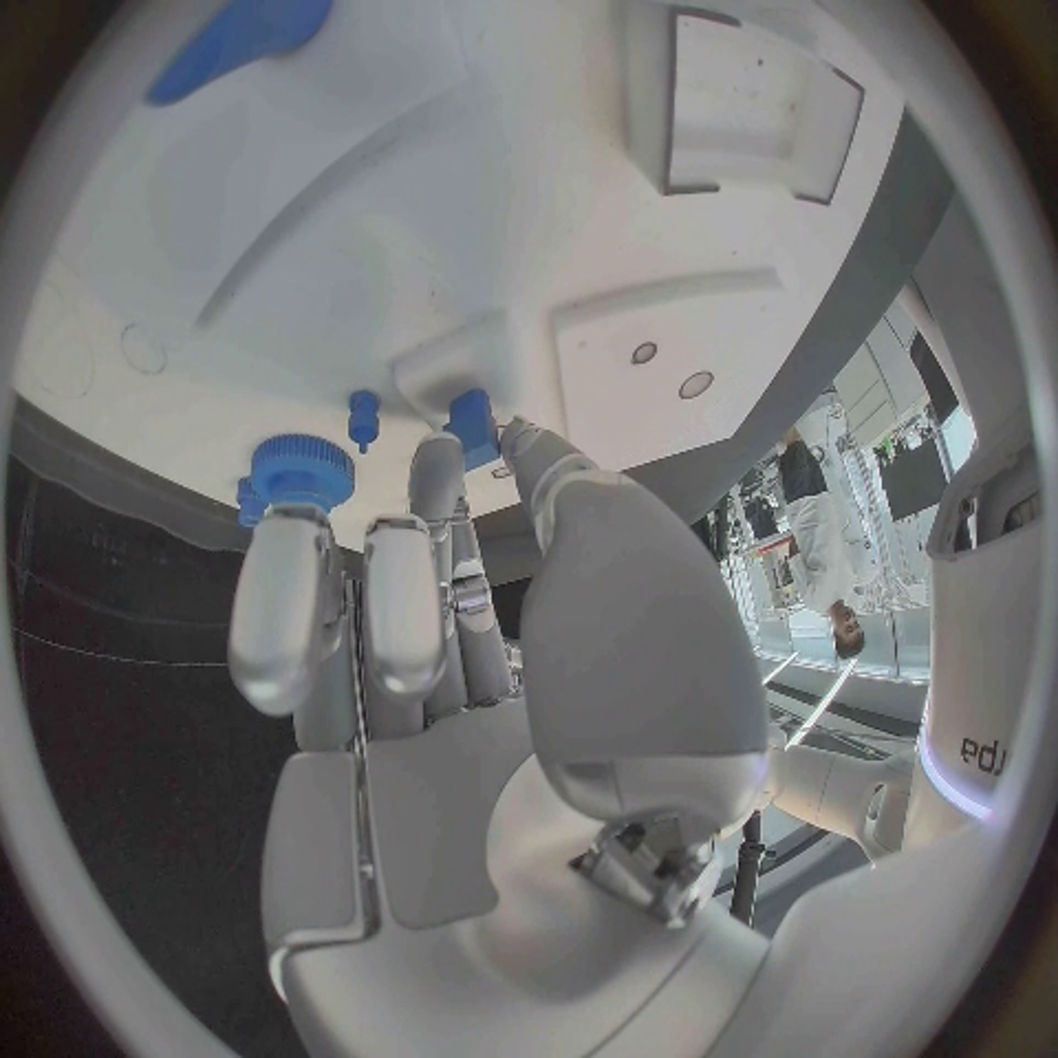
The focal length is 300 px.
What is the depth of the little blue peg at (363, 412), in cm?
11.3
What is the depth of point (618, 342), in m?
0.112
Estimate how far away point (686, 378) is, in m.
0.136
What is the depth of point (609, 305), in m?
0.099
